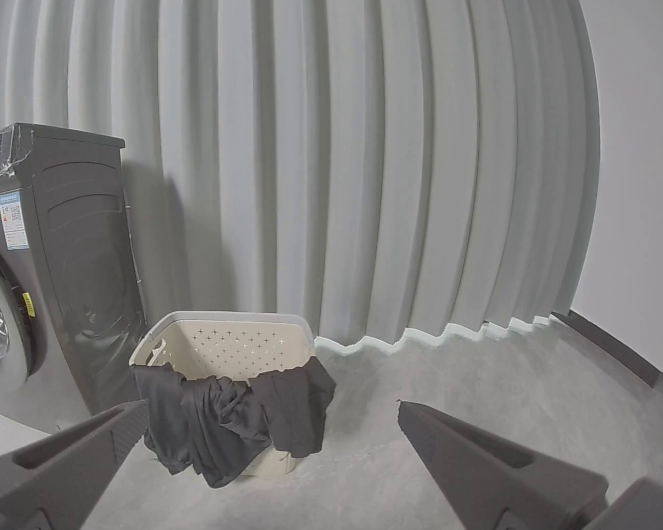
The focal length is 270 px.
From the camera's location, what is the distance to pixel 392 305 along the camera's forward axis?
1.10 meters

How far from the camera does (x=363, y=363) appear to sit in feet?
3.42

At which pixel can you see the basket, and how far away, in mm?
[230, 343], 671 mm

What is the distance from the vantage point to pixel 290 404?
1.360 ft

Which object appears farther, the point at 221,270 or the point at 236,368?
the point at 221,270

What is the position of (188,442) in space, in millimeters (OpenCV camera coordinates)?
(-263, 353, 416)

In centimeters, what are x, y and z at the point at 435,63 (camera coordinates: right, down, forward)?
(44.1, -76.9, 90.2)

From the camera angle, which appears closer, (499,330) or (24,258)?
(24,258)

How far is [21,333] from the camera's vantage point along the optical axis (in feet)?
0.97

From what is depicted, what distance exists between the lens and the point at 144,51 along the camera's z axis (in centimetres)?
62.7

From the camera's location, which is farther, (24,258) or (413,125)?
(413,125)

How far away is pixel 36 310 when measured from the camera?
1.066 ft

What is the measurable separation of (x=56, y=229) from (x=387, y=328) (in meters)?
1.15

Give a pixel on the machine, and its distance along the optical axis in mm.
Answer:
(30, 256), 295 mm

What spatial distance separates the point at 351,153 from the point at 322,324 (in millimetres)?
683

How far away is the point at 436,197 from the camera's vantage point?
1067mm

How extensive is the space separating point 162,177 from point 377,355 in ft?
3.59

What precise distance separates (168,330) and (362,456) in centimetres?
61.8

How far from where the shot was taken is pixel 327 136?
2.940ft
